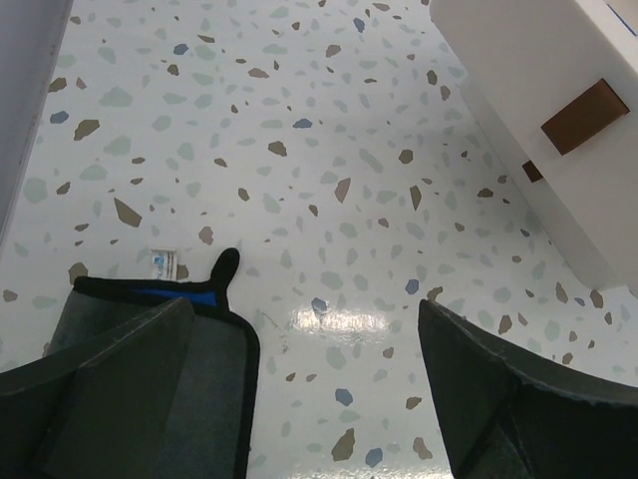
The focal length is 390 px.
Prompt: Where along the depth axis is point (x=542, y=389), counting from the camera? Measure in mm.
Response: 67 mm

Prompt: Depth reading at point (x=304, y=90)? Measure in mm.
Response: 402 mm

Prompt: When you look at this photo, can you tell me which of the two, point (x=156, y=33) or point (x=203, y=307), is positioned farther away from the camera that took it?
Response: point (x=156, y=33)

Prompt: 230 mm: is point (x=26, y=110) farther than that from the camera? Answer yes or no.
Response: yes

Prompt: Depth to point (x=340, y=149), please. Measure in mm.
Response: 388 mm

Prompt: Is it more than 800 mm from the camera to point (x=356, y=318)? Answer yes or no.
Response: no

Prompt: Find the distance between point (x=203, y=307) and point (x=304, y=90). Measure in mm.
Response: 241 mm

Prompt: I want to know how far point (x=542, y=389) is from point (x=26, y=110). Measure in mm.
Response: 433 mm

